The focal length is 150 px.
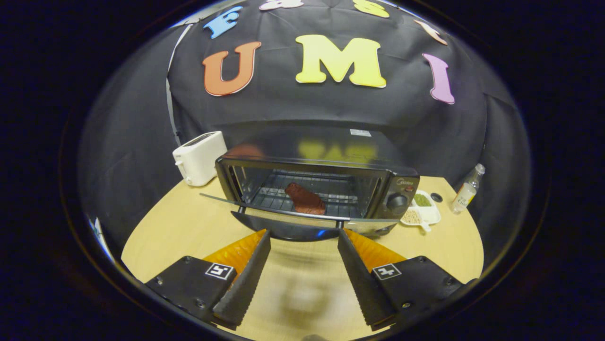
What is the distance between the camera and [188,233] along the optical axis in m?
0.265

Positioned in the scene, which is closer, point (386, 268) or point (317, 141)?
point (386, 268)

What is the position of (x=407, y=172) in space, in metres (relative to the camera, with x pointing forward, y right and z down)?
(0.191, 0.150, -0.001)

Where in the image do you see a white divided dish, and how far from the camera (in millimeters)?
(432, 215), 297 millimeters

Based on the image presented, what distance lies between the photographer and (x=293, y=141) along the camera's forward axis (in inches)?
11.96

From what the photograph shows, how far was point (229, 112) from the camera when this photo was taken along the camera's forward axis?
1.842 feet

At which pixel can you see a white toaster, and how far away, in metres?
[199,157], 0.420 metres

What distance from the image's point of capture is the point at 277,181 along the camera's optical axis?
0.412 metres

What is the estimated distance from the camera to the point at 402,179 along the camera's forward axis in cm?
19.0

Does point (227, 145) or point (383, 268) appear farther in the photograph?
point (227, 145)

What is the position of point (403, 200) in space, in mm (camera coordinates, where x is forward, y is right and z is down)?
(200, 151, 49)

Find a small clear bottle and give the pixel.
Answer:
[466,190]

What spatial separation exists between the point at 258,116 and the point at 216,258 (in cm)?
60.9

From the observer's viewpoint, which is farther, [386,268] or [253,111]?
[253,111]

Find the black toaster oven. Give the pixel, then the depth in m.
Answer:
[396,182], 0.195 m

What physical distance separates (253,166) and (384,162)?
21.1cm

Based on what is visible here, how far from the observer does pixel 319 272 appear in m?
0.223

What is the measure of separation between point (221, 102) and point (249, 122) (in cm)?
19.1

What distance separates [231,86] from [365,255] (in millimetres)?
744

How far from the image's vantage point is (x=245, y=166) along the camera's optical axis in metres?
0.236

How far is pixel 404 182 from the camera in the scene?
0.191 metres
